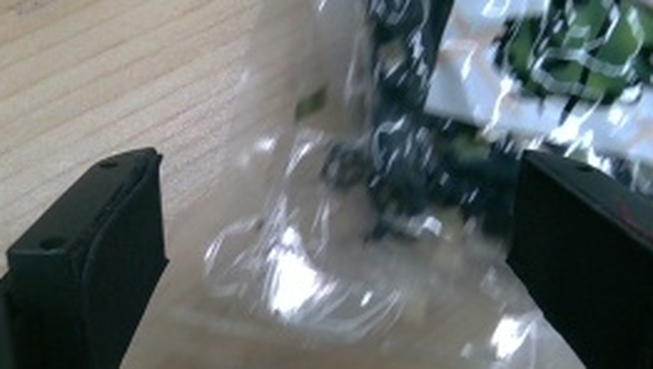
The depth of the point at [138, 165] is 0.08 m.
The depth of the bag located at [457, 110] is 0.10 m.
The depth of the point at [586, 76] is 0.11 m.
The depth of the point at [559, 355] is 0.13 m.
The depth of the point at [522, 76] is 0.11 m.
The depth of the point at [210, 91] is 0.14 m.
